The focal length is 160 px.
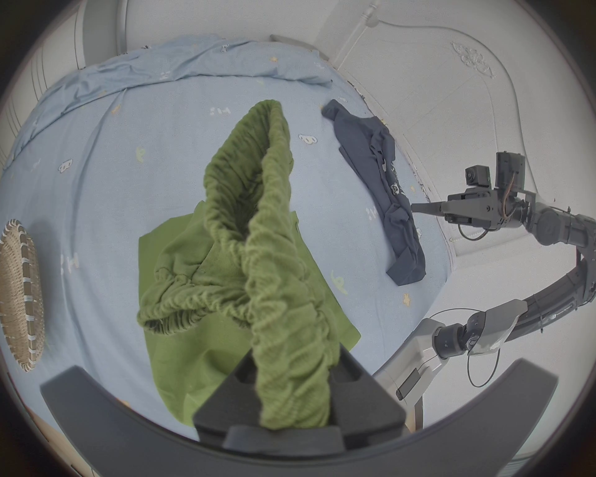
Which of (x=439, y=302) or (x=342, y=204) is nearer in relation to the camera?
(x=342, y=204)

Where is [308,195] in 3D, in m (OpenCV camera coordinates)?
(0.021, -0.087, 0.316)

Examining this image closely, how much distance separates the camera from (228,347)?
0.536ft

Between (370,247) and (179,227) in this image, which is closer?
(179,227)

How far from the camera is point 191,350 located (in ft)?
0.500

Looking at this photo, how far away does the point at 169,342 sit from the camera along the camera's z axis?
144 millimetres

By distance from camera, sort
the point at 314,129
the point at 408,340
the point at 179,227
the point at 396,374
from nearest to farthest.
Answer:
the point at 179,227 → the point at 396,374 → the point at 408,340 → the point at 314,129

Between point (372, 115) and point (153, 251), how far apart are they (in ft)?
3.068

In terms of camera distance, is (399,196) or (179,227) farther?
(399,196)

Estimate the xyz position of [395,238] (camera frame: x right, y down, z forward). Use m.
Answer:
(0.245, 0.000, 0.363)

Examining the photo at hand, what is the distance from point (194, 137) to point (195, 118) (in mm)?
70

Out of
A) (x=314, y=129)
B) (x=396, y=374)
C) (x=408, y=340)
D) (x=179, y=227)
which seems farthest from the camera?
(x=314, y=129)

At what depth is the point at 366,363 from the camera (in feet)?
0.855

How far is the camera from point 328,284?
10.96 inches

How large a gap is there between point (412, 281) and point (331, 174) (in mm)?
347

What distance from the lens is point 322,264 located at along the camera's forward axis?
0.284 metres

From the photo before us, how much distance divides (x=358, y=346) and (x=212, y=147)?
48.0cm

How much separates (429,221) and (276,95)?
0.697 meters

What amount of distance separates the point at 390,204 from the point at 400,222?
0.202 ft

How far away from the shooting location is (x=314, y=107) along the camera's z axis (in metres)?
0.437

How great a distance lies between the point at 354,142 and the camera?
438 millimetres

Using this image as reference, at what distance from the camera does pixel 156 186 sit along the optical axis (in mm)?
207

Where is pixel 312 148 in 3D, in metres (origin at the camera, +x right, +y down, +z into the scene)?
(0.036, -0.226, 0.367)
